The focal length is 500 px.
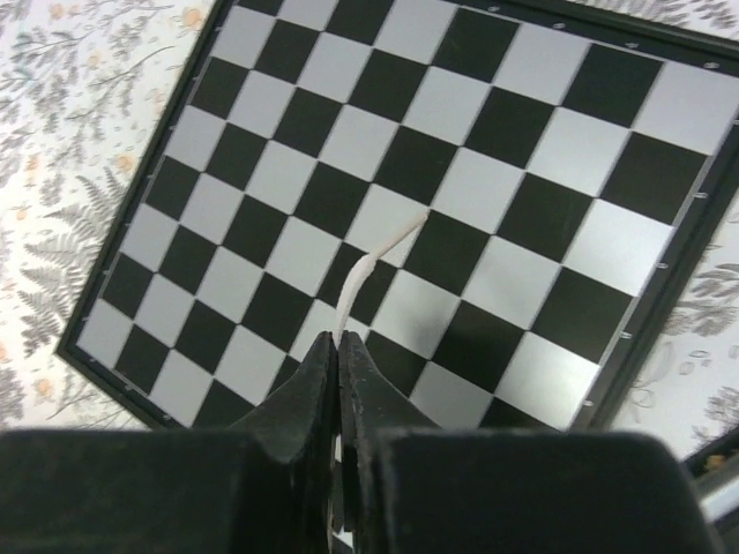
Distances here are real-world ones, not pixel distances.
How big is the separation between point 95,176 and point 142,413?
7.31 inches

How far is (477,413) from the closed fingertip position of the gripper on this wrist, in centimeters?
12.7

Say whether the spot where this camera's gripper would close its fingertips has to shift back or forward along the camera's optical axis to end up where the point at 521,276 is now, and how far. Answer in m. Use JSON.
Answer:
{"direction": "forward", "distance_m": 0.101}

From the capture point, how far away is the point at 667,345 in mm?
246

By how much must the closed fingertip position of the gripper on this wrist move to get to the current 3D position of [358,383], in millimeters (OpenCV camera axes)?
(7, 2, -48)

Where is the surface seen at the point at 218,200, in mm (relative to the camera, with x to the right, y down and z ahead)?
(-94, -48, 306)

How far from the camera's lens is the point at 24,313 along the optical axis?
37.2 centimetres

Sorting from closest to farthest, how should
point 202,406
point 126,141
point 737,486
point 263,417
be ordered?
point 263,417
point 737,486
point 202,406
point 126,141

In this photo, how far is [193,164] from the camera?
0.314m

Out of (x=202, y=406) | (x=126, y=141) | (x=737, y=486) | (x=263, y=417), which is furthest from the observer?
(x=126, y=141)

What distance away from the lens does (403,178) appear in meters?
0.272

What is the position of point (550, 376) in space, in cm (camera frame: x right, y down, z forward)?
(8.6, 4.8, 24.1)

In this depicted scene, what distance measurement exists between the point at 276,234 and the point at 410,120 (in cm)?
9.9

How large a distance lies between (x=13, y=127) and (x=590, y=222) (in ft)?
1.455

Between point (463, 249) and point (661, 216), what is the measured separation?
90mm

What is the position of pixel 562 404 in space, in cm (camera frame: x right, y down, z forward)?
(9.1, 6.0, 23.9)

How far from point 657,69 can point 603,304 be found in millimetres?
114

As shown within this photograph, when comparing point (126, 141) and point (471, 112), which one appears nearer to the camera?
point (471, 112)

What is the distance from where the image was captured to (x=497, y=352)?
249 mm

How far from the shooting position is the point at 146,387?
0.307 meters

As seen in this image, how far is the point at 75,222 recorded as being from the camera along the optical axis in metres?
0.367

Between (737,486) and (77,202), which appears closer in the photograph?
(737,486)

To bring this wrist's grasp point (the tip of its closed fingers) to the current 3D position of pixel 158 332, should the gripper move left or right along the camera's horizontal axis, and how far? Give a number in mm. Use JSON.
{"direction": "left", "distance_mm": 125}

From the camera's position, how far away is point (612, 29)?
0.250m

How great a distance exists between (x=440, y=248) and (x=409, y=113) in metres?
0.077

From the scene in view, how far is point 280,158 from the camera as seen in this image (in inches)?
11.64
